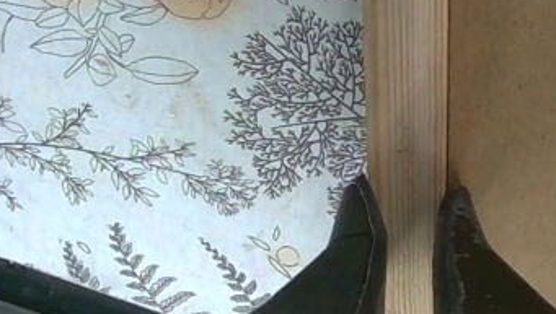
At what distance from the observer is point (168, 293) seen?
0.244 metres

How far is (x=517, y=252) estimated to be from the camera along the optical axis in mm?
188

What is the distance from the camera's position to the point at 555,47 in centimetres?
16.4

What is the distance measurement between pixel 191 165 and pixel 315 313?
5.61 inches

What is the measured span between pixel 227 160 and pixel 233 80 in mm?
25

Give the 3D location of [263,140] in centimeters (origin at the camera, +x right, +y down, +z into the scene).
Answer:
(-0.3, -0.5, 21.1)

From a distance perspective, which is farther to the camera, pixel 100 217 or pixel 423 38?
pixel 100 217

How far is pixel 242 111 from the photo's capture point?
0.209 metres

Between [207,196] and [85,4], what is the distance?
0.216 feet

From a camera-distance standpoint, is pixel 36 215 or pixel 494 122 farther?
pixel 36 215

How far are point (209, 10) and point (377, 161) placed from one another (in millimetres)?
83

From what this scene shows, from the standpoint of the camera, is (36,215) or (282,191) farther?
(36,215)

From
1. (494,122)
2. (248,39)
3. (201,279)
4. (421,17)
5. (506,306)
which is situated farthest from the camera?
(201,279)

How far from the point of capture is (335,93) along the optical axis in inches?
7.82

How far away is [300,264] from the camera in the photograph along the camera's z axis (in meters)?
0.225

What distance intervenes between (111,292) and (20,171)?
0.049 metres

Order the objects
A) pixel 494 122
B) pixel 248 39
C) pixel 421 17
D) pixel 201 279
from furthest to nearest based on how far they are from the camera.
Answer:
pixel 201 279
pixel 248 39
pixel 494 122
pixel 421 17

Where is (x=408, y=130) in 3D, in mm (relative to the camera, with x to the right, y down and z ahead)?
(26, -5, 135)

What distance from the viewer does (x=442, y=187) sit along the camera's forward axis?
0.447ft

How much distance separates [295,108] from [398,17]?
76 mm

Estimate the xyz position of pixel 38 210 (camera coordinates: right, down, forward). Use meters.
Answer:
(-0.074, 0.017, 0.245)

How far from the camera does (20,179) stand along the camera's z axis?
242mm

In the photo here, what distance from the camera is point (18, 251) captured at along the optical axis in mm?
254
